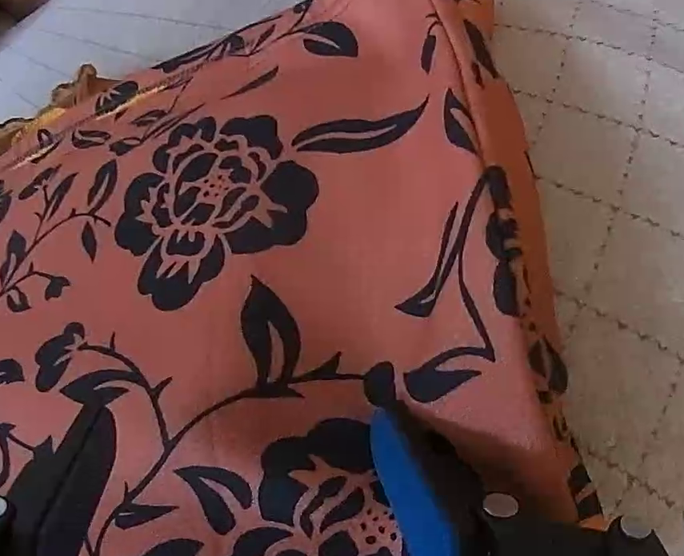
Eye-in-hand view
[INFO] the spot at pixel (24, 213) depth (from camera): 21.1 centimeters
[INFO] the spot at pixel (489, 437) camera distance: 10.1 centimeters
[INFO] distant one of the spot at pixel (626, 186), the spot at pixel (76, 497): The spot at pixel (626, 186)
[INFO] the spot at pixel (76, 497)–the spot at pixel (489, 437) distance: 8.5 centimeters
